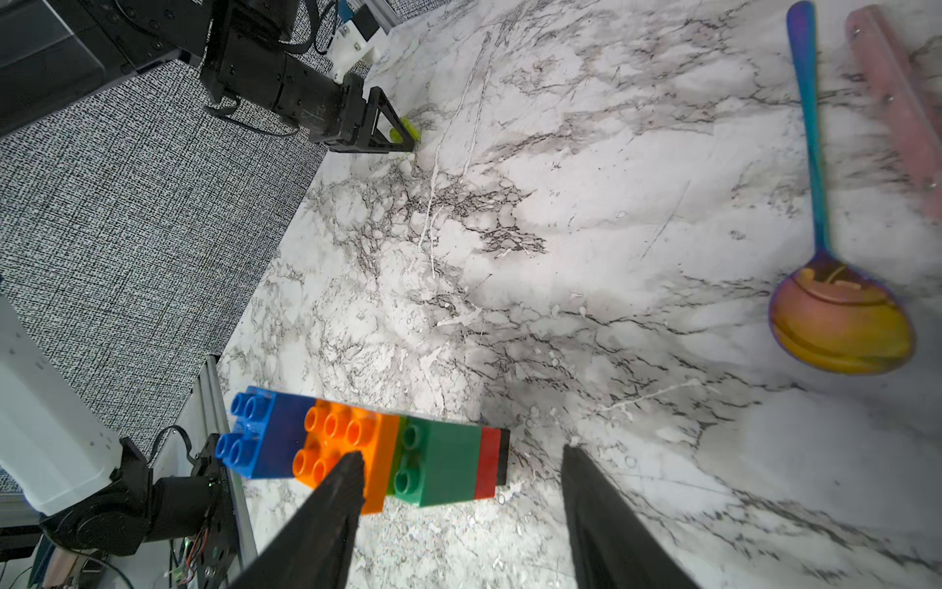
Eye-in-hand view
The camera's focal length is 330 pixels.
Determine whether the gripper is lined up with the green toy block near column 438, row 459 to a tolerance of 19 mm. no
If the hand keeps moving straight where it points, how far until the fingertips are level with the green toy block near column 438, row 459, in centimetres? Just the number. 3.6
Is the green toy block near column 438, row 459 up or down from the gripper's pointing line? down
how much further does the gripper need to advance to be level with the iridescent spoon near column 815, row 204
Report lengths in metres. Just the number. 0.101
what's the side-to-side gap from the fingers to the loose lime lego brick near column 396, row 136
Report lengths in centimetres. 8.4 to the left
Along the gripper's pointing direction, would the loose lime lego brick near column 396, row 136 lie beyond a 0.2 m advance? yes
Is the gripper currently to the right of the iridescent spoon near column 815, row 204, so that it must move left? no
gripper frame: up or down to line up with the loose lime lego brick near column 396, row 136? up
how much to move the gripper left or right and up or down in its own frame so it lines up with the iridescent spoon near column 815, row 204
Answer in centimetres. 17.5 to the right / 4.9 up
